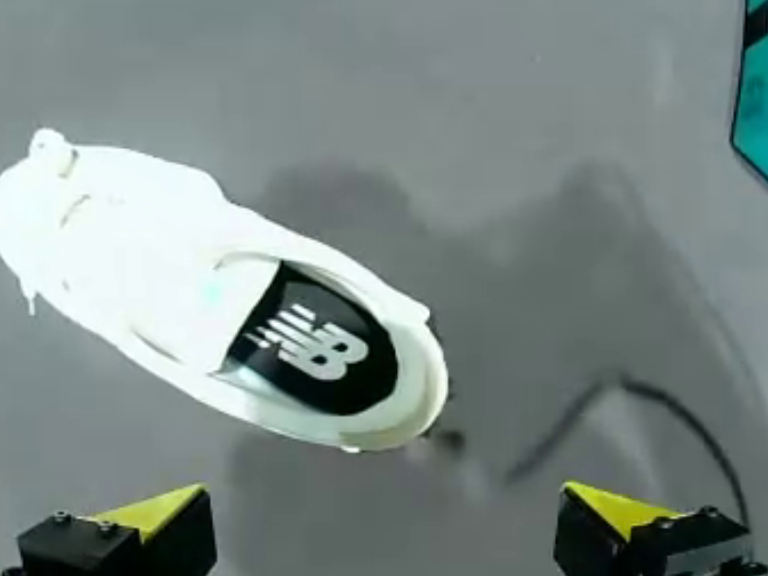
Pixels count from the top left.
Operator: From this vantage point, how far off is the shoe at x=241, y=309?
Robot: 0.19 m
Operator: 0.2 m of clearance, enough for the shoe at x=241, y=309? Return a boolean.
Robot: true
